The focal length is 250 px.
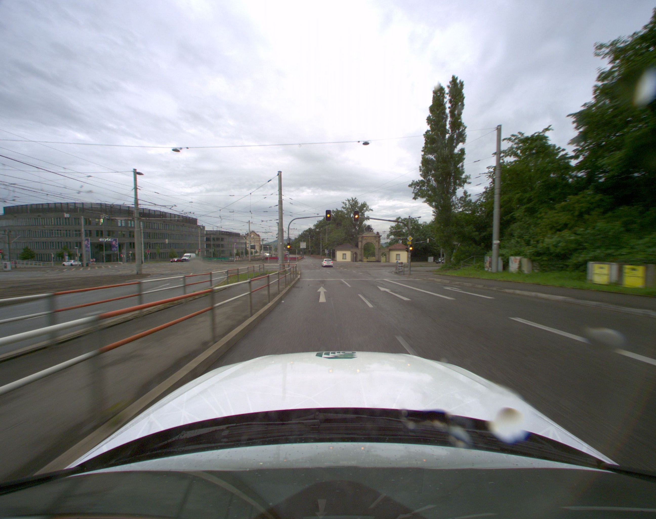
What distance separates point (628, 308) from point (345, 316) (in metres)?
7.51

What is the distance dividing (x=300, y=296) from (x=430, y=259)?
70.7 meters

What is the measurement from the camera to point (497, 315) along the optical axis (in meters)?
6.71

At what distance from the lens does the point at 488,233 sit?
28010 millimetres

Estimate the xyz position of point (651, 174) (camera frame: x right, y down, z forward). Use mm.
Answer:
(18251, -4731, 14037)

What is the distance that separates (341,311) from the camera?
25.0 ft

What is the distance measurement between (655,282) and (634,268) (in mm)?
715

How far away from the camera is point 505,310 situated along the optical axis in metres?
7.30

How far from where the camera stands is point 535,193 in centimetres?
2121

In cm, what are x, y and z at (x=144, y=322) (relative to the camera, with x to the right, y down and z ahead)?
(-469, 158, 612)

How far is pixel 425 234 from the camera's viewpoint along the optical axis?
233ft

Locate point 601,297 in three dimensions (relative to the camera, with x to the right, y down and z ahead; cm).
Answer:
(907, 131, 828)

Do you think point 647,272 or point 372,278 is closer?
point 647,272

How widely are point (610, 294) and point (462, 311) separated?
6.45m

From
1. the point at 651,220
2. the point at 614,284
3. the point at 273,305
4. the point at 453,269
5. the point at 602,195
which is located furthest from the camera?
the point at 453,269

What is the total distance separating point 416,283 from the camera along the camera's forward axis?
16887 millimetres

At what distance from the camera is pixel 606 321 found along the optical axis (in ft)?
19.3

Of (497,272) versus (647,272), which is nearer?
(647,272)

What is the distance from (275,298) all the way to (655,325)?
33.7ft

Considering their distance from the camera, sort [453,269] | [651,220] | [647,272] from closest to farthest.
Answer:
[647,272], [651,220], [453,269]

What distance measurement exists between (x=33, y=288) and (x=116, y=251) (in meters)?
82.5

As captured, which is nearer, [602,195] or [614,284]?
[614,284]

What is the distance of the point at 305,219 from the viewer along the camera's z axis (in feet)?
77.8
